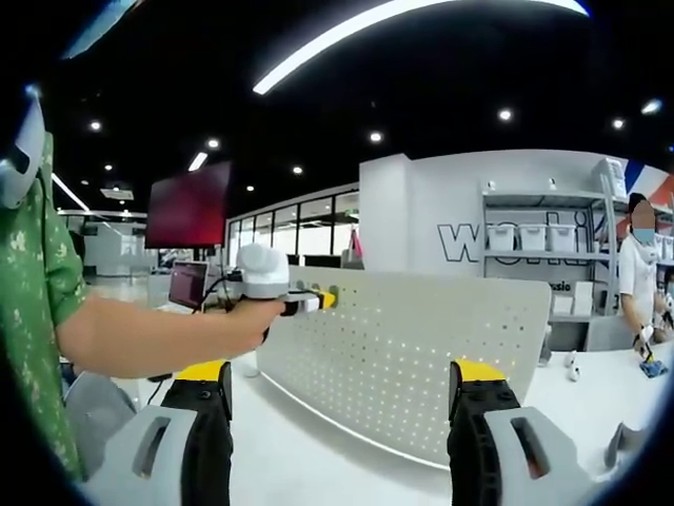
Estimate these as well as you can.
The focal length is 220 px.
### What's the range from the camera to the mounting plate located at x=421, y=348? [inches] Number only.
12.3

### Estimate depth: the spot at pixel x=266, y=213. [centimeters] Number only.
582.2

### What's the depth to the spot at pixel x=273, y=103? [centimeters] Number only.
221.4

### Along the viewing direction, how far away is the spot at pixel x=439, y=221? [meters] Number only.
2.553

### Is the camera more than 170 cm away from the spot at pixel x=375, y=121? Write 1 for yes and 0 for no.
1

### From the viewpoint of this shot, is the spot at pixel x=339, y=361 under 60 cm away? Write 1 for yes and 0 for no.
1

